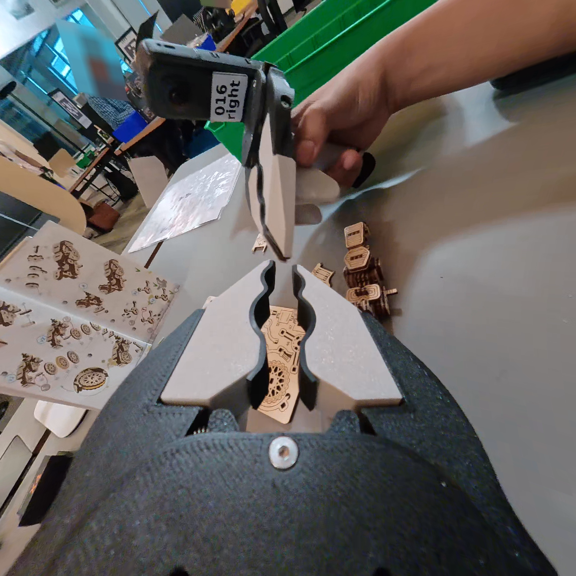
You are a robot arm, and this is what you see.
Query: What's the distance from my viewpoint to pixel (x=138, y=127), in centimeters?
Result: 195.8 cm
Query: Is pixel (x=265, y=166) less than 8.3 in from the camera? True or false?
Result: true
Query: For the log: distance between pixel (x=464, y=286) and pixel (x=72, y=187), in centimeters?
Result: 422.5 cm
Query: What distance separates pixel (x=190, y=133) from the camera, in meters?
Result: 2.554 m
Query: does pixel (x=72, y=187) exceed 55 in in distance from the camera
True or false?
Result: true
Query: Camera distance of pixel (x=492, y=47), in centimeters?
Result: 18.1 cm
